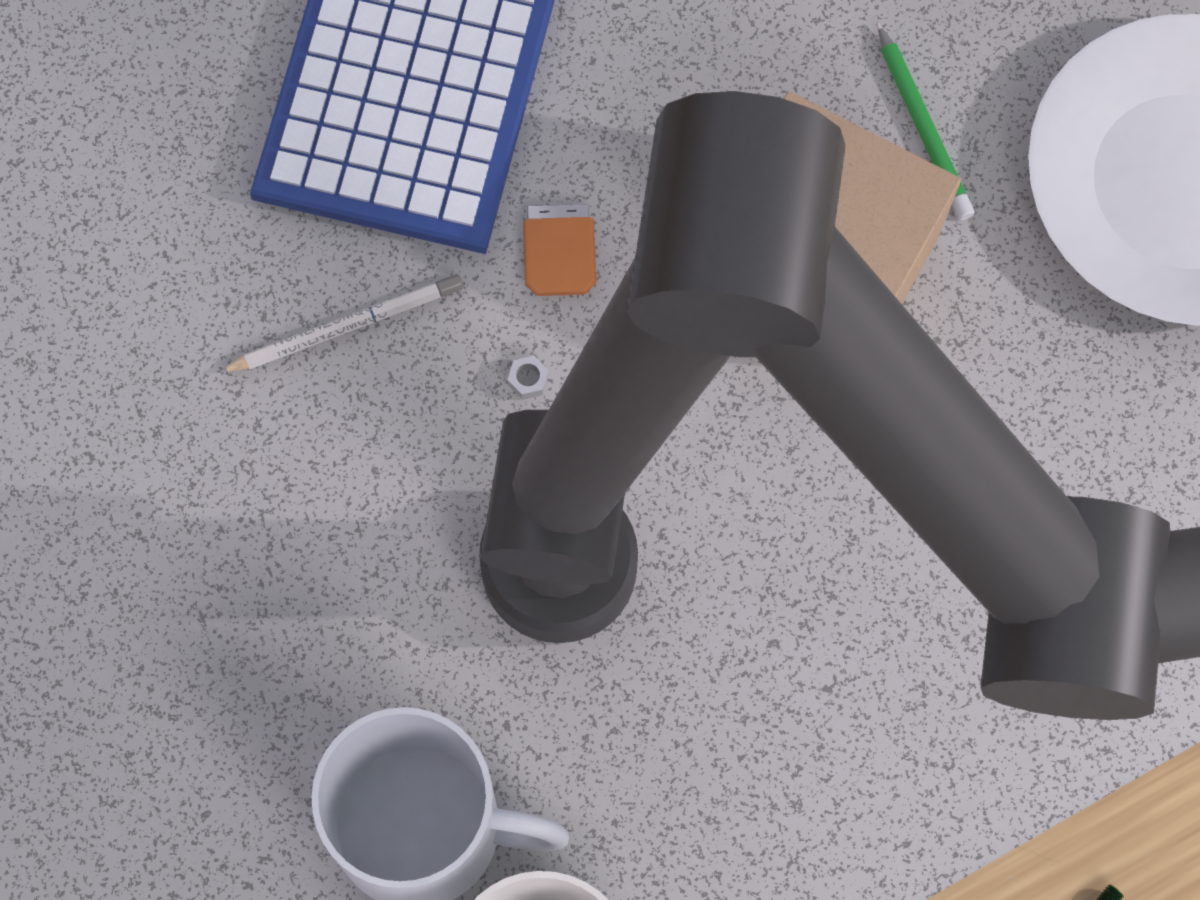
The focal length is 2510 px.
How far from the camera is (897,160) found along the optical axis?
1269 mm

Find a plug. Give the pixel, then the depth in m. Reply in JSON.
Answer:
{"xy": [559, 250], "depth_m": 1.339}

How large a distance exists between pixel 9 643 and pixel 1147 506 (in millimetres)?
593

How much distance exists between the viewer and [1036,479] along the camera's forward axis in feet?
2.795

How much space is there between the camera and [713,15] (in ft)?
4.546

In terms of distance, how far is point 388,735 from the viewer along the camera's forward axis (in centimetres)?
122.4

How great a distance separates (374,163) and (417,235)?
0.147 ft

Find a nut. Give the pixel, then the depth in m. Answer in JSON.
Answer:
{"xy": [526, 365], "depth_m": 1.322}

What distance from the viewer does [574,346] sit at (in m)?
1.333

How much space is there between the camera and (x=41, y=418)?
1319mm

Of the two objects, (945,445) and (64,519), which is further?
(64,519)

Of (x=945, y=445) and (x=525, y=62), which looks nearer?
(x=945, y=445)

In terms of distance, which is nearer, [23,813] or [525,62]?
[23,813]

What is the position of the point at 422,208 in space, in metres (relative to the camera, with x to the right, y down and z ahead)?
(-0.094, -0.128, 1.335)

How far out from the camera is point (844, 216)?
4.136ft

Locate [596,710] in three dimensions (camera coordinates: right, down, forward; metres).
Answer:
(-0.002, 0.133, 1.280)

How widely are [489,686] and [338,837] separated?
0.107 metres

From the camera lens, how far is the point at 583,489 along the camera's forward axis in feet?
3.438

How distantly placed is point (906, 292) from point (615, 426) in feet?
1.327
